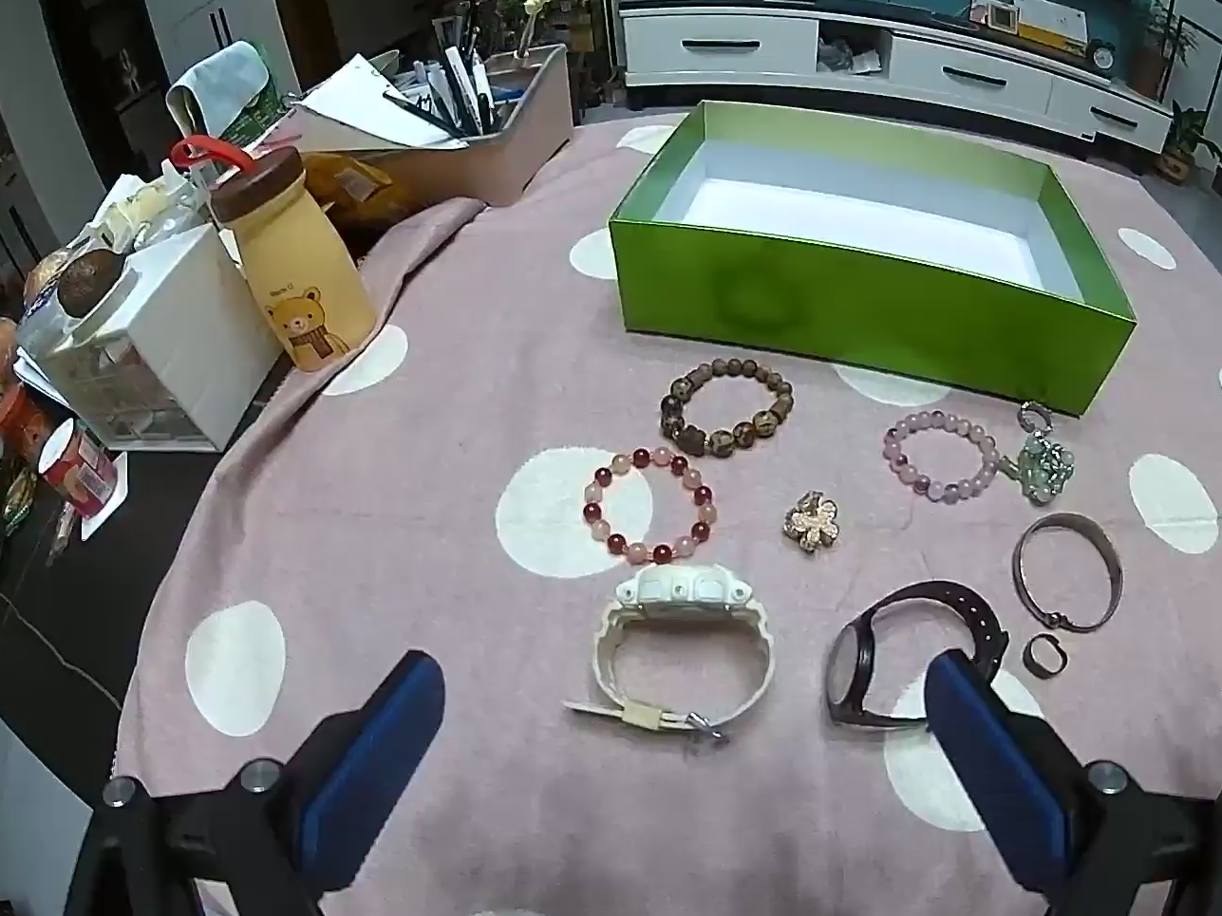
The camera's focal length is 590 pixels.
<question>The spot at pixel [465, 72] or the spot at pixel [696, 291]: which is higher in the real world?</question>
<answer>the spot at pixel [465, 72]</answer>
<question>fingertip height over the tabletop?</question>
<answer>8.9 cm</answer>
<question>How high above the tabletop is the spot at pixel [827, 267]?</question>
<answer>6.1 cm</answer>
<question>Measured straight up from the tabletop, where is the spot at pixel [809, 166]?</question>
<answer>2.5 cm</answer>
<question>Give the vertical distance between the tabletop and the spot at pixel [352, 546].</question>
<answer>0.0 cm</answer>
